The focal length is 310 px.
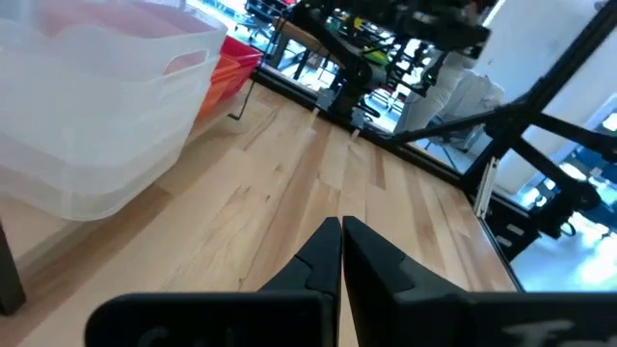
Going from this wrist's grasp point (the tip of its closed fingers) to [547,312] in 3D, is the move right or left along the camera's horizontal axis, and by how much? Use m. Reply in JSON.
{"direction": "right", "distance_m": 0.017}

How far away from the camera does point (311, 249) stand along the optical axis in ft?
0.259

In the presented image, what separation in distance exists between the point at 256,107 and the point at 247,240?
14.15 inches

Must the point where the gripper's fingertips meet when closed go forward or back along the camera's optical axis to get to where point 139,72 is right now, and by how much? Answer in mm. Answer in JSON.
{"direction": "forward", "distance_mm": 53}

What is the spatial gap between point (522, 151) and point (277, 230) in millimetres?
667

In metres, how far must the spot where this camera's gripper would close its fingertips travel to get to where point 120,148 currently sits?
0.150

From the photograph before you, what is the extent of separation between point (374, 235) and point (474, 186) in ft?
2.525

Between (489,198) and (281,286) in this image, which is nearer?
(281,286)

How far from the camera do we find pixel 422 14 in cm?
53.4

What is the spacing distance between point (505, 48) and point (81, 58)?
4.141 meters

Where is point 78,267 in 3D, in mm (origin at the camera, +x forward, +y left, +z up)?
(227, 171, -67)

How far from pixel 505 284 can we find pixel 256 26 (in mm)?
3687

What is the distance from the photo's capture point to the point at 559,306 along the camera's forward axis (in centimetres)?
3.5

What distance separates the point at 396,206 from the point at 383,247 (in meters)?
0.480

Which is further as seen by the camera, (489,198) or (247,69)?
(489,198)

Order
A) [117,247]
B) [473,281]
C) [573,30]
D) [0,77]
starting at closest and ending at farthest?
[0,77], [117,247], [473,281], [573,30]

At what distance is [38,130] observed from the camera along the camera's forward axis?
167 millimetres

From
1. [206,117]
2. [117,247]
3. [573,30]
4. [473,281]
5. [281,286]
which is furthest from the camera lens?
[573,30]

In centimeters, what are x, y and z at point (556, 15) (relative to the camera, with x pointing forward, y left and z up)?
(318.7, -252.9, 166.2)

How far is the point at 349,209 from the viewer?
46.3cm

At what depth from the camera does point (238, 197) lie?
1.220ft

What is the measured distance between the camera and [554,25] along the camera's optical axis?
10.570 ft

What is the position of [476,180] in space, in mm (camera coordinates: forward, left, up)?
(754, -400, -9)

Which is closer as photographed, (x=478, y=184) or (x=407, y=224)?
(x=407, y=224)

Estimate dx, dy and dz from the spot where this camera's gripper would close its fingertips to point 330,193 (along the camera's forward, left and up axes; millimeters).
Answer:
(368, -18, -6)

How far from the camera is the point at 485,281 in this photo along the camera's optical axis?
472 millimetres

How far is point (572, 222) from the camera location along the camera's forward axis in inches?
30.62
